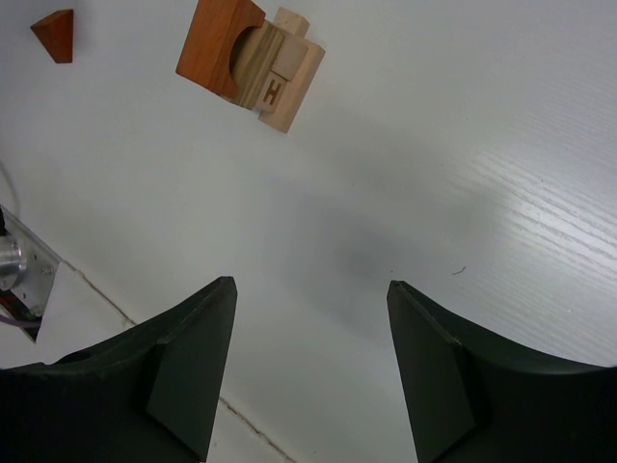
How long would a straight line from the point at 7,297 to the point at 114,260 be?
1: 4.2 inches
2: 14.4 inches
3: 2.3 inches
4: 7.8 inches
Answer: 4
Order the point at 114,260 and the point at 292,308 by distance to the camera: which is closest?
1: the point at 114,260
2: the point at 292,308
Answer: 2
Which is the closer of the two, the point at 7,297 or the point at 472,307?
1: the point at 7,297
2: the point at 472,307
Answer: 2
